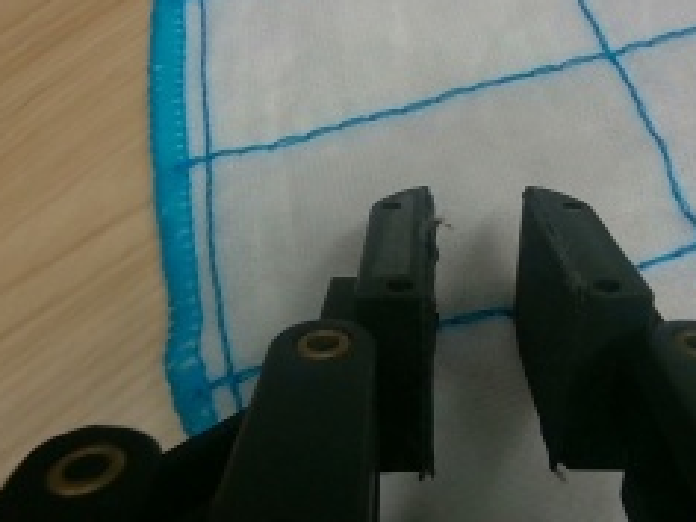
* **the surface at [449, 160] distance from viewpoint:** 123 mm
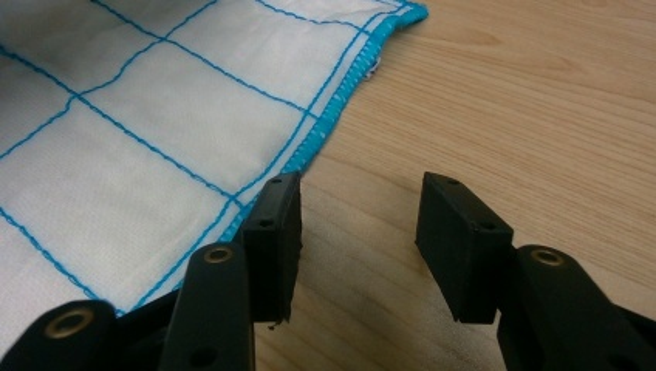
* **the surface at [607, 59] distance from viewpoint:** 156 mm
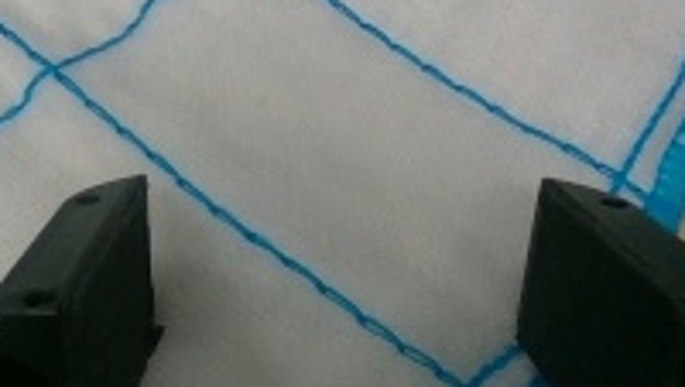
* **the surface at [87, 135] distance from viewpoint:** 122 mm
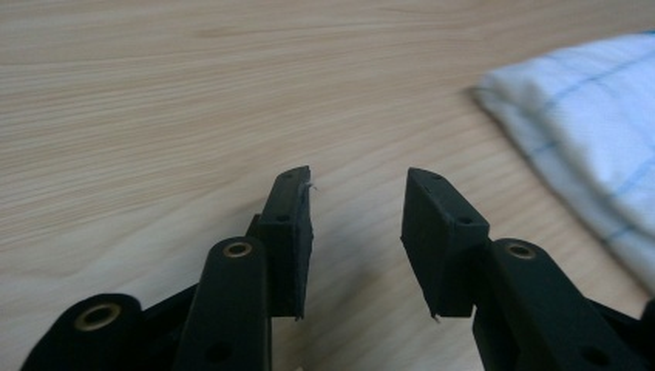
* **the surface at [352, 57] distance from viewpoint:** 184 mm
